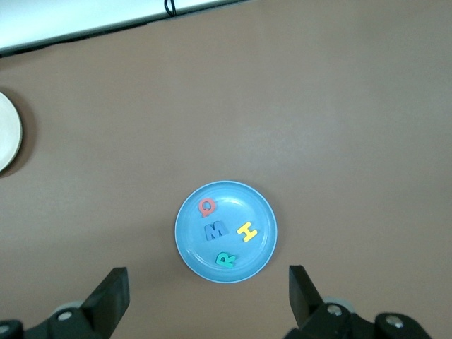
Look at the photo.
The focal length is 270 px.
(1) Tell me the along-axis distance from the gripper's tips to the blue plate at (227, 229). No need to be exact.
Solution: Counting only the direction the gripper points, the blue plate is ahead of the jaw tips by 15 inches.
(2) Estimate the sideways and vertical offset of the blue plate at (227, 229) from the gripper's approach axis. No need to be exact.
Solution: To line the gripper up with the blue plate at (227, 229) in its own frame, it should move 1 inch right and 4 inches down.
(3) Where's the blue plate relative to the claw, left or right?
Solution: The blue plate lies to the gripper's right.
